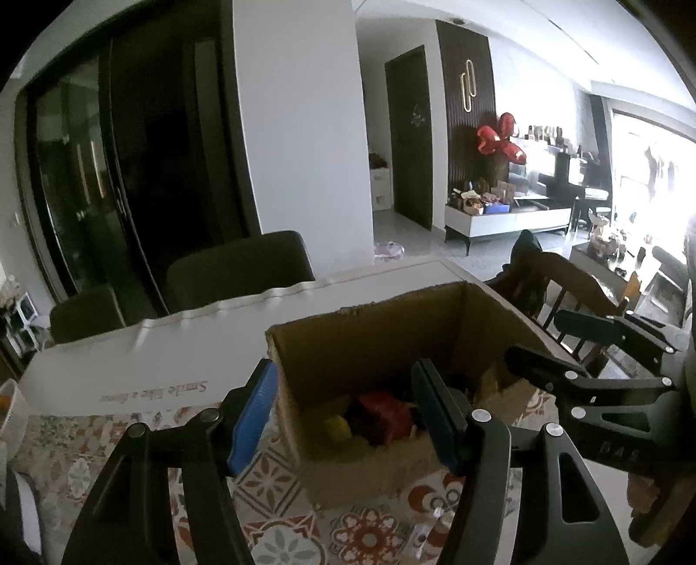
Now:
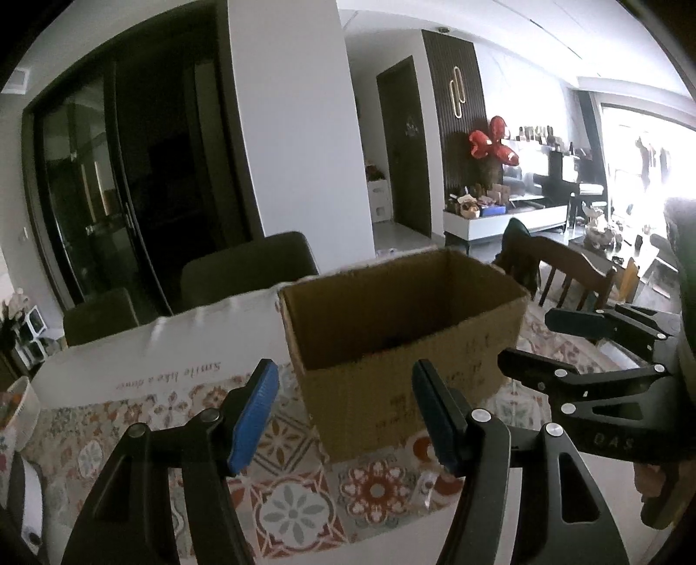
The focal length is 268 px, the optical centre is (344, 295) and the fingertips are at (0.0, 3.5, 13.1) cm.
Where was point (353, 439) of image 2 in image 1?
[347, 484]
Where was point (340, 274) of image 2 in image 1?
[341, 312]
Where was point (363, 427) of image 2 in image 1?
[357, 471]
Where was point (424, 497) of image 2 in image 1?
[416, 549]
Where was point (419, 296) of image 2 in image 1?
[425, 331]
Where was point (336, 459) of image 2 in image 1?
[328, 505]
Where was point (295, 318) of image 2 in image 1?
[286, 357]
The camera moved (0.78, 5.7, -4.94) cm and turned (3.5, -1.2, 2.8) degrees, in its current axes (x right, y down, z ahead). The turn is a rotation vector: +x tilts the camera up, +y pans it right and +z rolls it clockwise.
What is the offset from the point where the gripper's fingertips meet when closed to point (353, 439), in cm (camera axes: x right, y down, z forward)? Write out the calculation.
Same point in image 1: (347, 484)
Lens distortion: too large to triangulate
Estimated depth ≈ 23.3 cm
Right of the camera ≈ 0.9 cm
Down from the camera ≈ 13.9 cm
From the fingertips = (right, down, depth) - fingertips = (0.9, 13.9, 23.3) - (0.0, 3.5, 13.1) = (0.9, 10.4, 10.2) cm
Would the fingertips close on that exact spot? no
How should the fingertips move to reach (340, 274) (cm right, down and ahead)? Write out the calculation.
Same point in image 1: (341, 312)
Lens distortion: small
Corrected for the turn = (341, 312) rotated by (-3.5, 1.2, -2.8) degrees = (348, 329)
Parallax in y = 329 - 274 = 55 px
Pixels from centre = 329 - 295 = 34 px
Depth = (focal length × move down - pixels from centre × move ahead) / parallax = (268 × 5.7 - 34 × (-4.94)) / 55 = (1527.6 - (-167.96)) / 55 = 1695.56 / 55 = 30.8 cm
Right of the camera = (x - centre x) × depth / focal length = (340 - 344) × 30.8 / 268 = -0.5 cm
Down from the camera = (y - centre y) × depth / focal length = (274 - 295) × 30.8 / 268 = -2.4 cm
From the fingertips = (right, down, depth) - fingertips = (-0.5, -2.4, 30.8) - (0.0, 3.5, 13.1) = (-0.5, -5.9, 17.7) cm
Would the fingertips close on that exact spot? no
